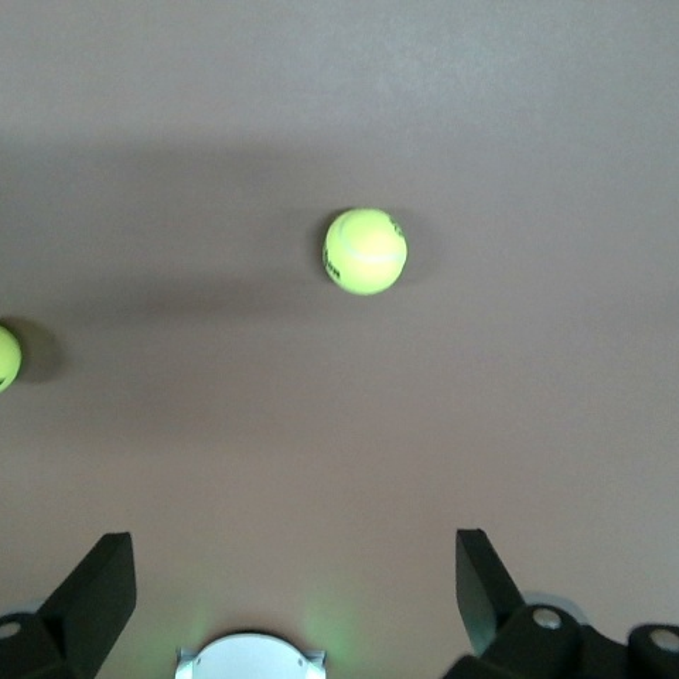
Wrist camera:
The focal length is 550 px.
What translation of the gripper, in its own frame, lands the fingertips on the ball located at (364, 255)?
right by 3.9cm, then up by 9.6cm, then forward by 27.6cm
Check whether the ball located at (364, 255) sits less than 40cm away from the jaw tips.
yes
